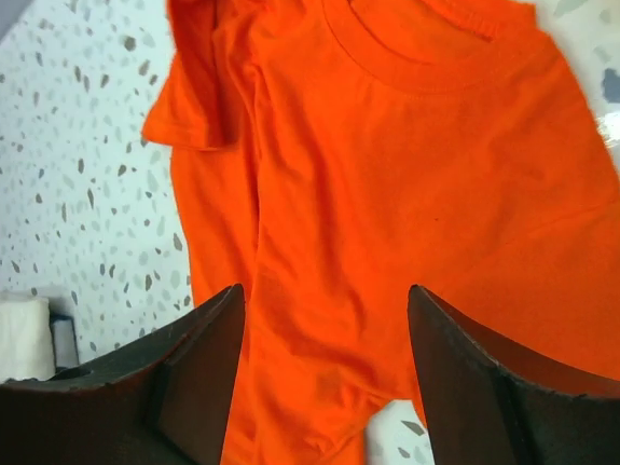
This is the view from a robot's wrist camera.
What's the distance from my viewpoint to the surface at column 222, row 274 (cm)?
39.5 cm
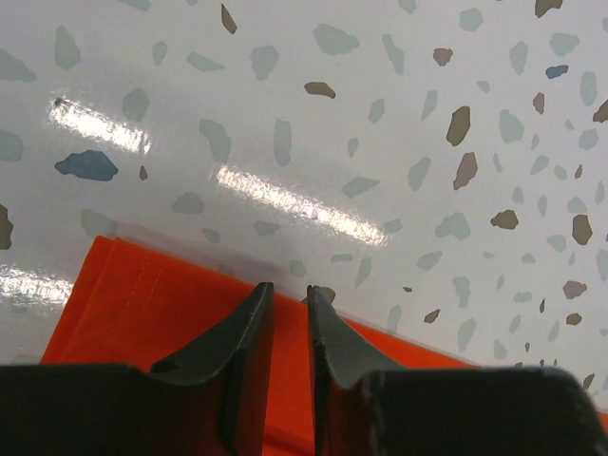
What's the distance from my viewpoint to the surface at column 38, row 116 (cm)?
12.8 cm
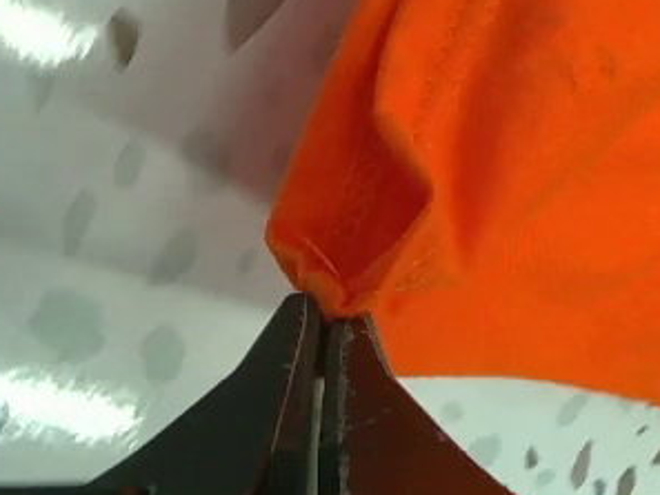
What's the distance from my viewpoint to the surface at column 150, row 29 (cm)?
21.9 cm
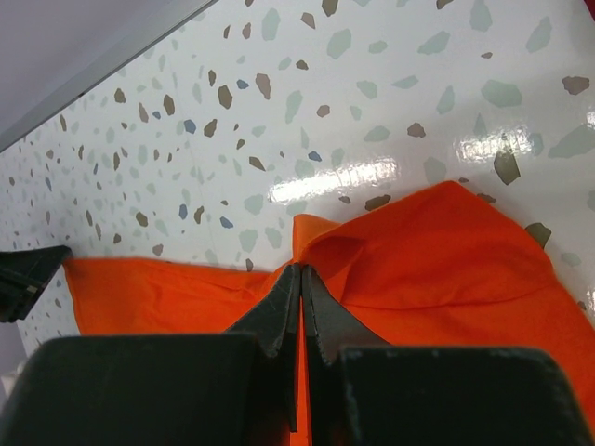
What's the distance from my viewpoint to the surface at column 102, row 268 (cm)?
45.4 cm
